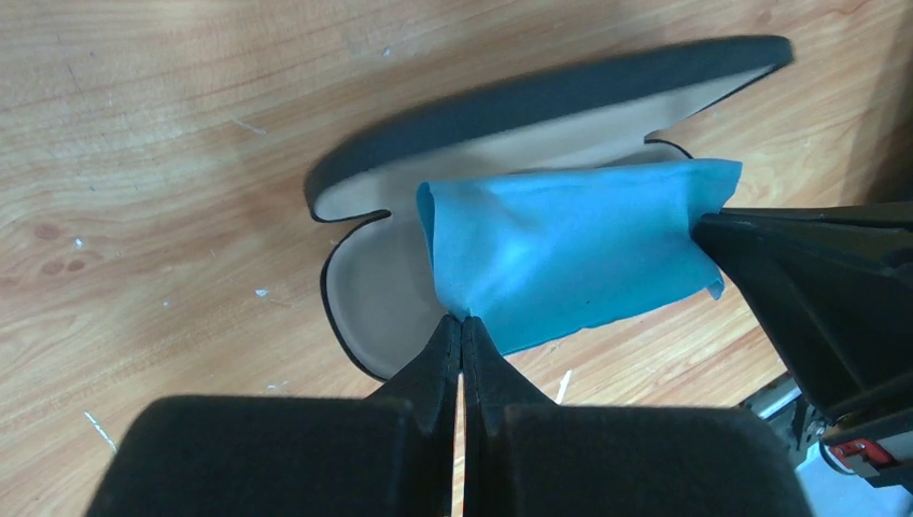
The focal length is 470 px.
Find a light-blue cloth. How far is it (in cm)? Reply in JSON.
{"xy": [565, 252], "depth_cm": 16.5}
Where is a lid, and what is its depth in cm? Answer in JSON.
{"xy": [569, 117], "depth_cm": 16.2}
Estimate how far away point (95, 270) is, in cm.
13.5
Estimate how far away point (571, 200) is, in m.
0.165
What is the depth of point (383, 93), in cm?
14.9
